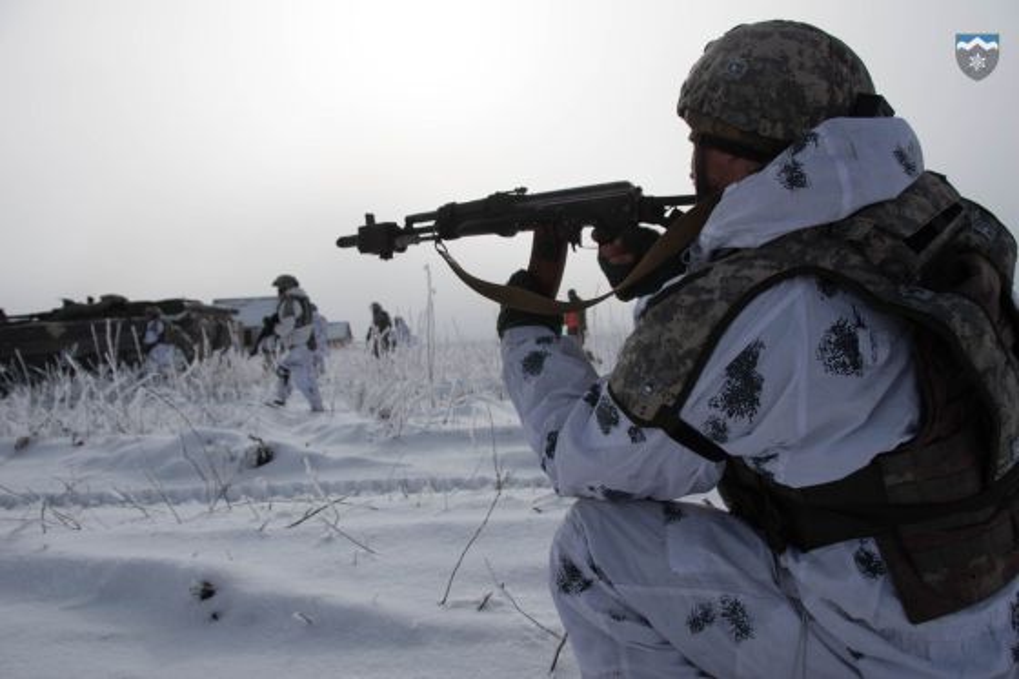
I'm trying to tell which is farther from the camera, the surface at x=968, y=328 or the camouflage helmet at x=770, y=84. -> The camouflage helmet at x=770, y=84.
Of the black glove at x=639, y=250 and the rifle sling, which sits deeper in the scene? -> The black glove.
The surface at x=741, y=275 — depth? No need to be exact. -> 97 cm.
